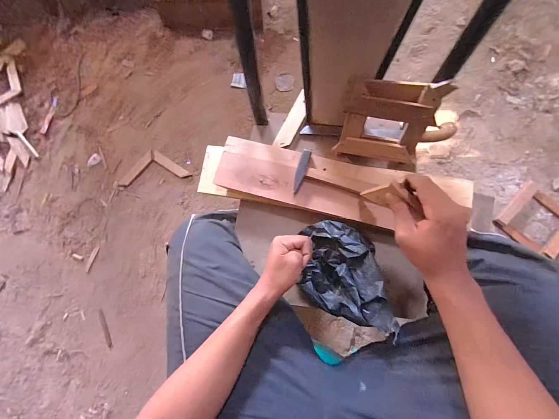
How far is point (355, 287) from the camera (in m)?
0.451
